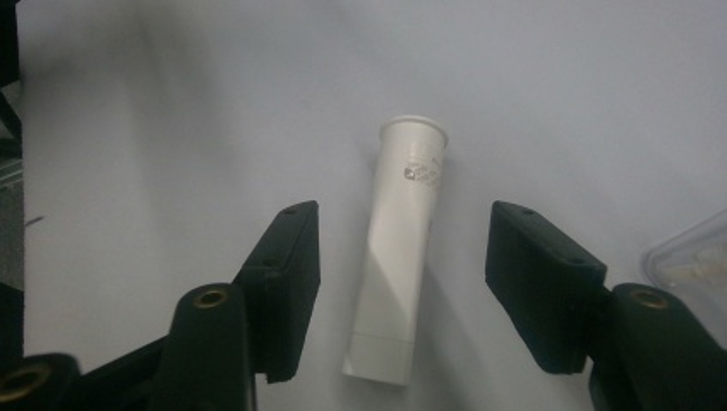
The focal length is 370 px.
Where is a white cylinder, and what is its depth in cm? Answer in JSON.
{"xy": [379, 355], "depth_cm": 10.8}
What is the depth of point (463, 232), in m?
0.141
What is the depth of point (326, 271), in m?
0.140
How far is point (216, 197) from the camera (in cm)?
15.8
